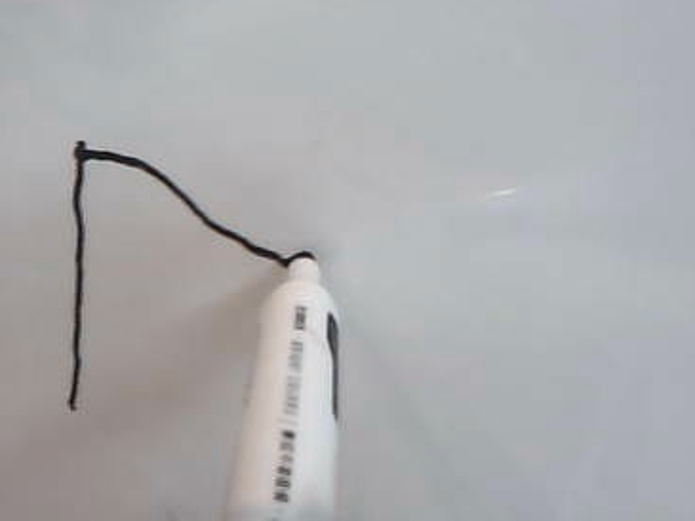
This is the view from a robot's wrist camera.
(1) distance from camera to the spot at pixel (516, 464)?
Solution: roughly 18.6 centimetres
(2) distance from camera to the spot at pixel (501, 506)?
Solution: roughly 18.9 centimetres
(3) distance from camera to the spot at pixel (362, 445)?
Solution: roughly 20.1 centimetres
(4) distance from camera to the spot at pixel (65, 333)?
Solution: roughly 23.9 centimetres
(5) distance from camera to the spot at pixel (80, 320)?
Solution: roughly 23.4 centimetres
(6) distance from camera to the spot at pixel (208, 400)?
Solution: roughly 22.4 centimetres
